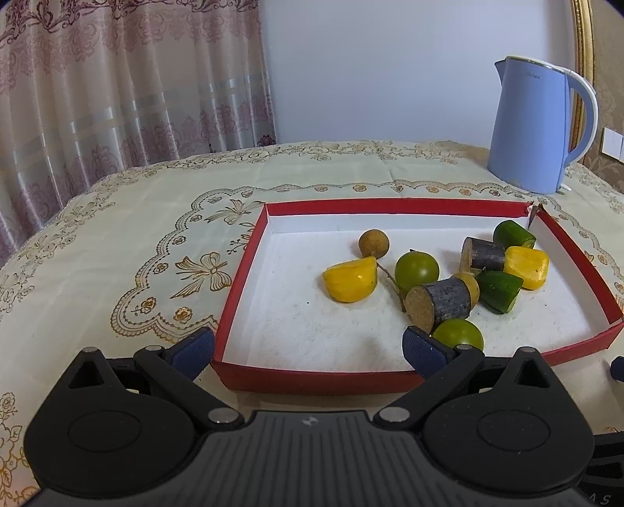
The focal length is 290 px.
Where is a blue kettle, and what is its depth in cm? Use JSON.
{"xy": [531, 155], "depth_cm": 36.2}
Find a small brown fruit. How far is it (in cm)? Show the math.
Position in the image: (373, 243)
Edges: (358, 241), (389, 245)
Size in the image = √((389 - 358)² + (245 - 241)²) = 31 px
Physical size ≈ 2.8 cm
Depth = focal length × physical size / size in the image = 290 × 2.8 / 31 = 26.2 cm
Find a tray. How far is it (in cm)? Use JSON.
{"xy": [284, 337], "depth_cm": 20.1}
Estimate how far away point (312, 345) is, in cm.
19.4
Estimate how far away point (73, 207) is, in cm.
48.4
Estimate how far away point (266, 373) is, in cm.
14.7
